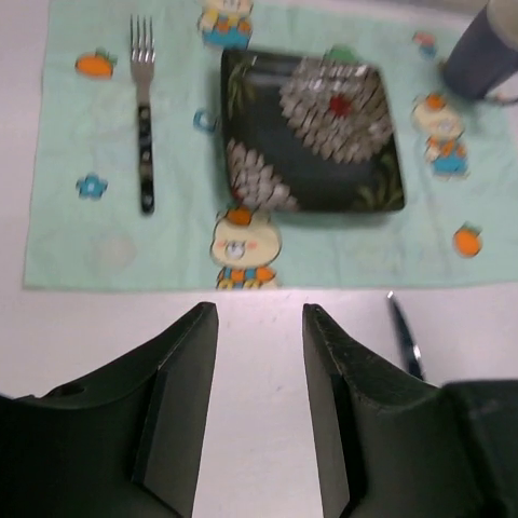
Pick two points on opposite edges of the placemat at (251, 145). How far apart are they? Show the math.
Actual size ≈ 55.4 cm
Endpoints: (38, 145), (513, 145)
Apparent size = 513 − 38 = 475 px
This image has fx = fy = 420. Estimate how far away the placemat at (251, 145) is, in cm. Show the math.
Distance = focal length × actual size / apparent size = 420 × 55.4 / 475 = 49.0 cm
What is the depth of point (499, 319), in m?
0.464
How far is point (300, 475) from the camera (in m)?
0.364
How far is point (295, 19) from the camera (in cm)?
51.5
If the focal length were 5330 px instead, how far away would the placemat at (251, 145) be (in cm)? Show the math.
Distance = focal length × actual size / apparent size = 5330 × 55.4 / 475 = 621.6 cm
